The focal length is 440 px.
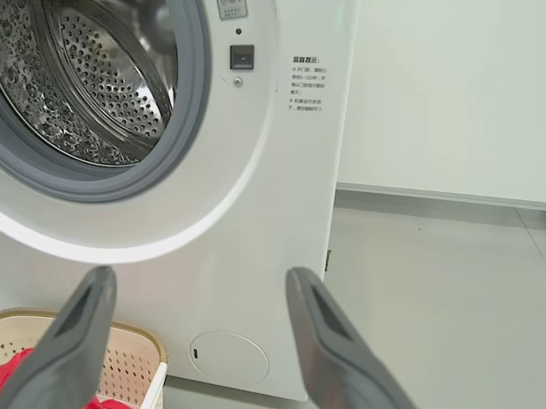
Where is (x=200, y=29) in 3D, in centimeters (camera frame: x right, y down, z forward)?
(-6.1, -14.8, 37.6)

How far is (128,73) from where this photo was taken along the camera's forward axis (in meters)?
0.76

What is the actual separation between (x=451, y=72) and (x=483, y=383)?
0.57 metres

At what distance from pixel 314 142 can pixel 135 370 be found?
0.37 metres

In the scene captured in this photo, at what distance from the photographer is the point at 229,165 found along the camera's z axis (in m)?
0.43

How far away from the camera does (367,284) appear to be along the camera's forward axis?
855 millimetres

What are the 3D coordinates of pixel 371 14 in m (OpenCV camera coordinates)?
(0.178, -0.352, 0.893)

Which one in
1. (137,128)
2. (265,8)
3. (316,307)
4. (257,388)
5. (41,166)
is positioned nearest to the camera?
(316,307)

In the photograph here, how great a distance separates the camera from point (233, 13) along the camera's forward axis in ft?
1.22

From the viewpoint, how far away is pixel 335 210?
1.10m

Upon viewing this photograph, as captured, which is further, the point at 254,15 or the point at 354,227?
the point at 354,227

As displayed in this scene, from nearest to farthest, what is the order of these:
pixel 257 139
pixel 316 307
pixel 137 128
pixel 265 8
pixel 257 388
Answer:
pixel 316 307 → pixel 265 8 → pixel 257 139 → pixel 257 388 → pixel 137 128

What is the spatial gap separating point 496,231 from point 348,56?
2.721ft

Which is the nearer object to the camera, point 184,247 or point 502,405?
point 184,247

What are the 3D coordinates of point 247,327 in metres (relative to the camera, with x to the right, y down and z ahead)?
(-0.029, 0.146, 0.513)

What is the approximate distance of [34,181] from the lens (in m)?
0.47

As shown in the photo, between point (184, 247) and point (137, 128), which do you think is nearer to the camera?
point (184, 247)

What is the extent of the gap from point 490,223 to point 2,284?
1008 millimetres

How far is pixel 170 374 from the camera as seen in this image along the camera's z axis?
57.9 cm

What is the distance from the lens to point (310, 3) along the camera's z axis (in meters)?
0.35

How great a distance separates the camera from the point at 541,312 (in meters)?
0.82

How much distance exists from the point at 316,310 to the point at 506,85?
967 mm

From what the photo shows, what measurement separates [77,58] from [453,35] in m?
0.68
